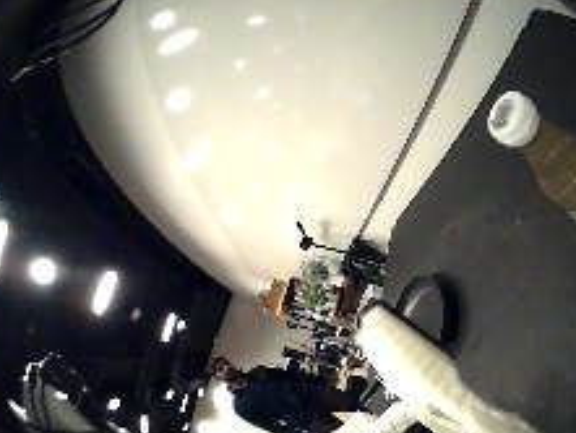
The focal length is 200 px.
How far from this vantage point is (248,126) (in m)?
0.919

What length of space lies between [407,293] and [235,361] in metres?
6.390

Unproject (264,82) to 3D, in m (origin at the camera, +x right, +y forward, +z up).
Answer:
(-0.109, 0.706, 0.509)

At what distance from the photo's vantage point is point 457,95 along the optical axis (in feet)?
1.398

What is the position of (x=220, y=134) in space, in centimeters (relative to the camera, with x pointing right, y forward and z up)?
(-36.4, 103.0, 42.8)

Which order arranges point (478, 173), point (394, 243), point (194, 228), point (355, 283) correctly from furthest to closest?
point (194, 228), point (355, 283), point (394, 243), point (478, 173)

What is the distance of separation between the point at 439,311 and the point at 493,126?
45.2 centimetres

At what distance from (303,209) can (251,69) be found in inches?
32.58

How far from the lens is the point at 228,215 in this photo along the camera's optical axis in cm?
177.7

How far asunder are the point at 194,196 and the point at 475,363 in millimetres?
1992

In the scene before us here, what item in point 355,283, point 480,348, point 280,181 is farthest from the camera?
point 355,283

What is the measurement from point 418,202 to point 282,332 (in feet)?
19.241

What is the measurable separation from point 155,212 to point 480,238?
334.2 cm

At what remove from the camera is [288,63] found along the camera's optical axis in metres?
0.613

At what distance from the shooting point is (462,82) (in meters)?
0.387

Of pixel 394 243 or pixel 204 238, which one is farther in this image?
pixel 204 238

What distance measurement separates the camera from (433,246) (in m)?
0.501

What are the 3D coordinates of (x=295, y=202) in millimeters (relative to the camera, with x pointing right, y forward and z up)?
(45, 1244, 88)

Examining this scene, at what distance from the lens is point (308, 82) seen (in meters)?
0.641

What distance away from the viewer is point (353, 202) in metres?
1.037

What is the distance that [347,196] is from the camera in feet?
3.362

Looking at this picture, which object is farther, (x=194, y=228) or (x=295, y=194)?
(x=194, y=228)

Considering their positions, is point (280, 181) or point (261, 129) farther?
point (280, 181)
